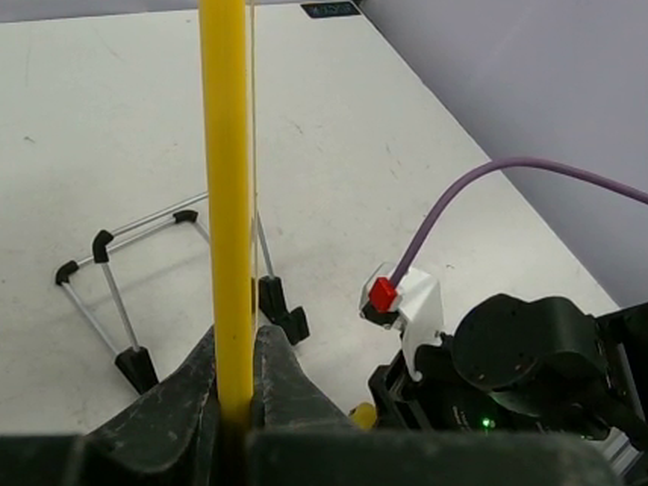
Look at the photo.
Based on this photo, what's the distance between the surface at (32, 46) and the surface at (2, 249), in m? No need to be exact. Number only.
0.27

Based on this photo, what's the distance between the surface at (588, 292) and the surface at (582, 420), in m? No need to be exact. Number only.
0.48

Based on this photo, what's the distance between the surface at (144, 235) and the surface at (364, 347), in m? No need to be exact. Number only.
0.24

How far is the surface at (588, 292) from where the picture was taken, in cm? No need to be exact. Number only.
80

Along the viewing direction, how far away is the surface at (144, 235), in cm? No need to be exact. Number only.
56

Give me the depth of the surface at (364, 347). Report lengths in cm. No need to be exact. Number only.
60

